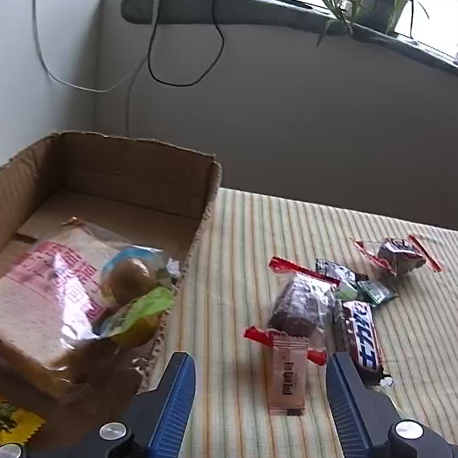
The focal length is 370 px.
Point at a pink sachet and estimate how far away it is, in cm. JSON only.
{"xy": [287, 383], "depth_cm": 21.1}
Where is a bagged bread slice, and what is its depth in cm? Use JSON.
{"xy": [38, 301], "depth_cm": 17.6}
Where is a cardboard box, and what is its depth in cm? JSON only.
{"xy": [126, 165], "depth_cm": 29.9}
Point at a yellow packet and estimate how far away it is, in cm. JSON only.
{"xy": [2, 416], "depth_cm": 14.3}
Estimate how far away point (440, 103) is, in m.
0.671
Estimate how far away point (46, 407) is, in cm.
16.5
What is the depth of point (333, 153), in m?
0.742
